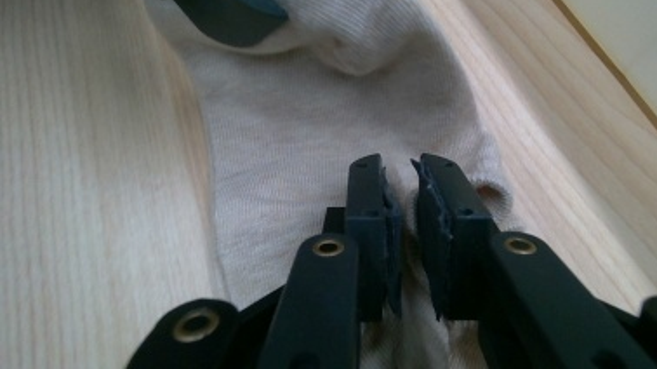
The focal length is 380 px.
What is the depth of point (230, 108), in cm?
10.9
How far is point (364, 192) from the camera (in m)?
0.08
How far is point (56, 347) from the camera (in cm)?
9.3
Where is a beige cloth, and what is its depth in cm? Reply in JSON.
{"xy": [346, 91], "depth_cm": 10.6}
